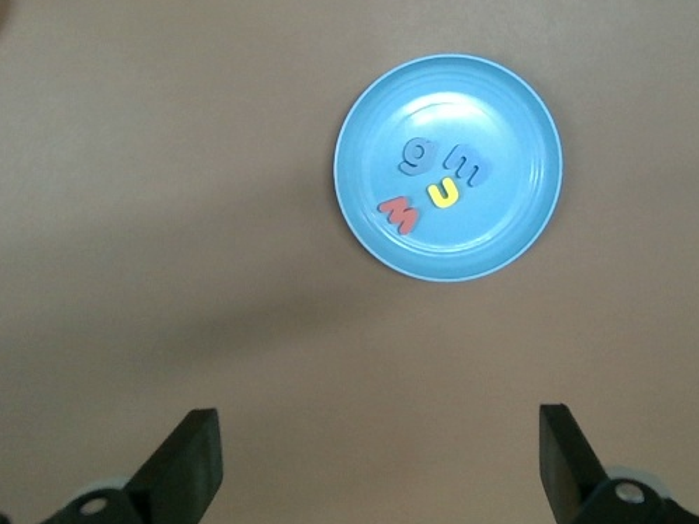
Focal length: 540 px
The blue plate at (458, 104) is roughly 19.9 centimetres across.
The distance from the camera to the blue plate at (458, 104) is 47.4 centimetres.
